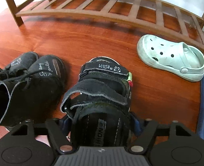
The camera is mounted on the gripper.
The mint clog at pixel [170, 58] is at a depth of 20 cm.
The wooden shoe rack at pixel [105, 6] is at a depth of 28 cm.
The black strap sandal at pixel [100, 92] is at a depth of 10 cm.
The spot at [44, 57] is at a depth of 21 cm.
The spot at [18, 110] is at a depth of 12 cm.
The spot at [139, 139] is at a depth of 6 cm.
